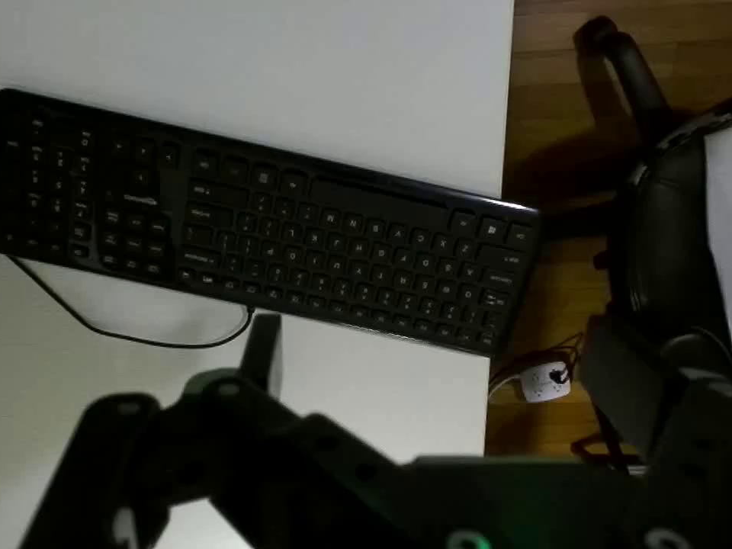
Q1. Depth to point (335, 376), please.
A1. 21.0 inches

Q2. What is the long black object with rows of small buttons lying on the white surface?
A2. It is a computer keyboard.

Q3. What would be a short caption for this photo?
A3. Black keyboard on a white desk

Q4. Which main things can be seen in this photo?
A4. keyboard, cable, white desk, black chair, power strip, wooden floor, gripper

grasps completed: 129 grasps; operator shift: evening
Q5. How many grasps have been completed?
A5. 129 grasps

